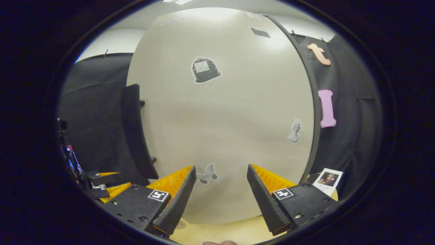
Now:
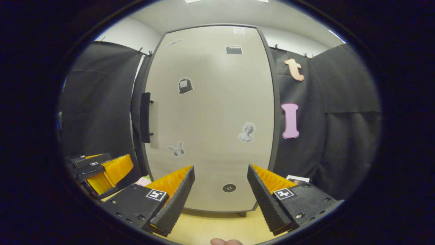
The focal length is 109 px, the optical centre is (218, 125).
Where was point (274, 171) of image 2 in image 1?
[313, 163]
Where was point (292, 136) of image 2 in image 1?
[330, 125]
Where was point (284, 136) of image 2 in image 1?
[321, 125]
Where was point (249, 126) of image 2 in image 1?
[297, 123]
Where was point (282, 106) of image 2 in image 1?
[318, 92]
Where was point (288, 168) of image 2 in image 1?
[326, 160]
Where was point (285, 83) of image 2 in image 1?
[315, 69]
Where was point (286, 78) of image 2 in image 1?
[315, 63]
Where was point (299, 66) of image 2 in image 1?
[322, 50]
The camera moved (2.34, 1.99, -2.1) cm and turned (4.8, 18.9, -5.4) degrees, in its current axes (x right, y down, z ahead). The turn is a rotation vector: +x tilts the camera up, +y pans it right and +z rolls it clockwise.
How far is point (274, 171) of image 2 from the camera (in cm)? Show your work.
In image 1: (313, 163)
Lens distortion: too large to triangulate
Estimated depth ≈ 70.7 cm
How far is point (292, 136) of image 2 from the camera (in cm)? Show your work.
In image 1: (330, 125)
Lens distortion: too large to triangulate
Estimated depth ≈ 68.8 cm
